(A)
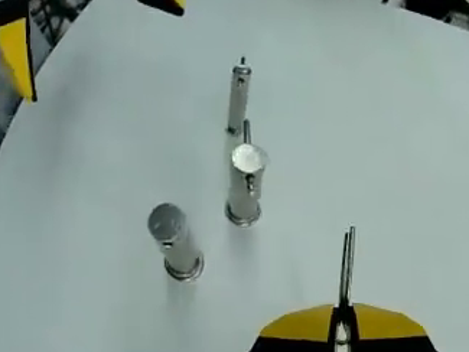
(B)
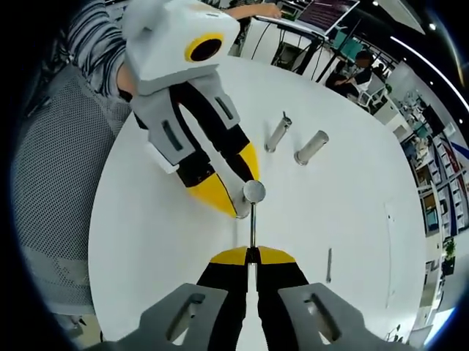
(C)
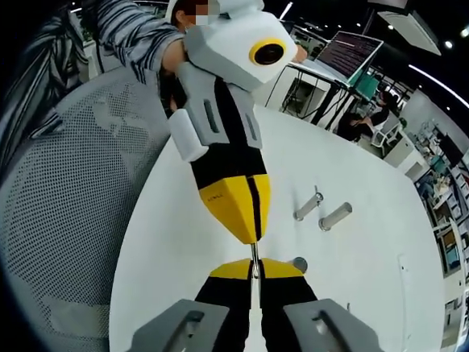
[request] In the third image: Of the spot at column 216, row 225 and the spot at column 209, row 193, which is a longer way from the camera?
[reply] The farther one is the spot at column 216, row 225.
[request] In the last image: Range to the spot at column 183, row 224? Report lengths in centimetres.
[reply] The camera is 21.0 centimeters from the spot at column 183, row 224.
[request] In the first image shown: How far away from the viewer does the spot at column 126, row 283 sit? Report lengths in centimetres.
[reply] Around 18.7 centimeters.
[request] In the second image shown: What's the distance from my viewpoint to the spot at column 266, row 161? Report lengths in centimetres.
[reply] Approximately 22.0 centimeters.
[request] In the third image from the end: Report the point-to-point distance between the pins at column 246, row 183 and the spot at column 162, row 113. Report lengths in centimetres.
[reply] They're about 13.7 centimeters apart.
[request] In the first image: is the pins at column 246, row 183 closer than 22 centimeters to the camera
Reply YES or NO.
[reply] YES
